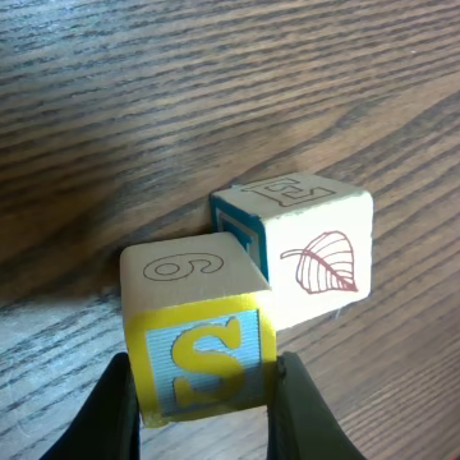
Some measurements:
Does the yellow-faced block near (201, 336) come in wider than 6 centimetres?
No
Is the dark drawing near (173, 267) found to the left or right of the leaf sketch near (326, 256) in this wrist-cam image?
left
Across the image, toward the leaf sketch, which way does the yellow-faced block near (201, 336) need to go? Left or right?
right
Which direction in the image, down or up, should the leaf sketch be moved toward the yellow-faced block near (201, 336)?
down
